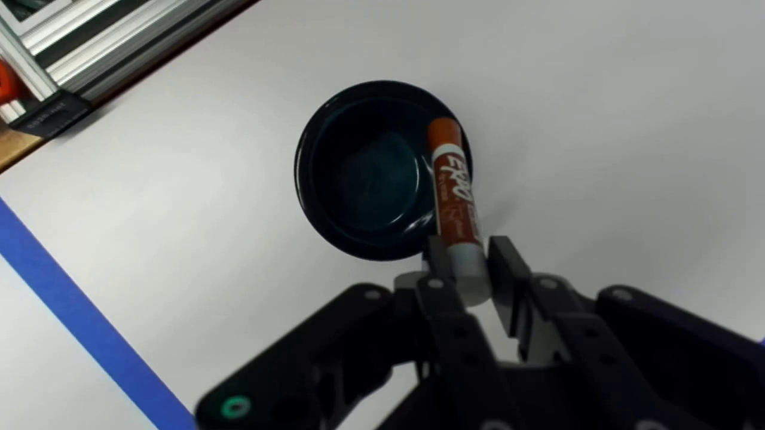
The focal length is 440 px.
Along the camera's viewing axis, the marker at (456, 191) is 7.7 in out.
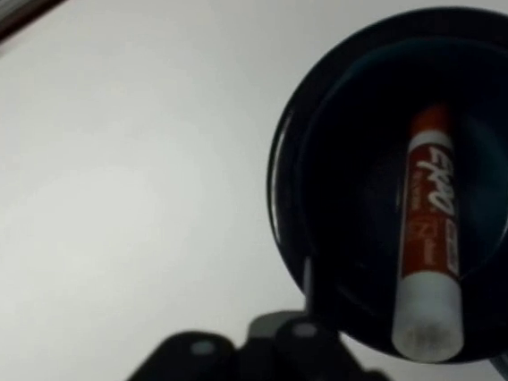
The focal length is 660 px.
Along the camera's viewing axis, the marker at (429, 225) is 7.7 in out.
